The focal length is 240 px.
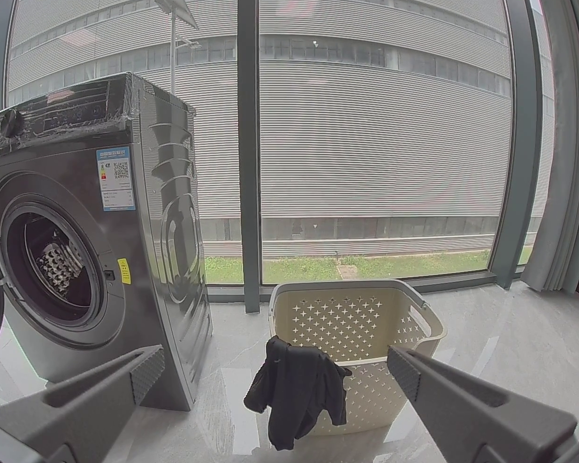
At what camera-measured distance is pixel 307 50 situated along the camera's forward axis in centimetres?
83.4

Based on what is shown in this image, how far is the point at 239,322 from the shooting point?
100.7cm

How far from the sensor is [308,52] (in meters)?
0.839

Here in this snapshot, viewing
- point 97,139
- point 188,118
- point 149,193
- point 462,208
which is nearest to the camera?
point 97,139

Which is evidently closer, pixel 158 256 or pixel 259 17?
pixel 158 256

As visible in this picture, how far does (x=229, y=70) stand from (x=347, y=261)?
3.324 feet

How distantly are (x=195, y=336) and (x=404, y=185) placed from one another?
105.3 cm

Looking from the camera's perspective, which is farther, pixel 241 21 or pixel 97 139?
pixel 241 21

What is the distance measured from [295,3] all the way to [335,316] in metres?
1.179

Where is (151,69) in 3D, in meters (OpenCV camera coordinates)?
(-0.576, -0.690, 0.812)

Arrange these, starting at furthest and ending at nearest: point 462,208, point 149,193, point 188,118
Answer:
1. point 462,208
2. point 188,118
3. point 149,193

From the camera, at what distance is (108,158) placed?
0.341 meters

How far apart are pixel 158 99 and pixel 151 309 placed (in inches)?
17.23

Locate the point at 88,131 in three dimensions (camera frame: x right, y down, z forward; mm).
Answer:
(-340, -172, 316)

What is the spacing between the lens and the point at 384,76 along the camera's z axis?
2.960 feet

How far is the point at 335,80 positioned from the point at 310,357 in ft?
3.214

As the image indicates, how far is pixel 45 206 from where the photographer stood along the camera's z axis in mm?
360

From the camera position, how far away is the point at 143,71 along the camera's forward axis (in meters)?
0.809

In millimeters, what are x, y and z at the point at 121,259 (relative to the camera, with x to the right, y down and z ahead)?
(-321, 56, 402)

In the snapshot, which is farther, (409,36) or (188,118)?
(409,36)

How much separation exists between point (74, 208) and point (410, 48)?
1.335 metres

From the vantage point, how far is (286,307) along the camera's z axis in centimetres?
66.1

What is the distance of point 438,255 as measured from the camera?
1.240 metres
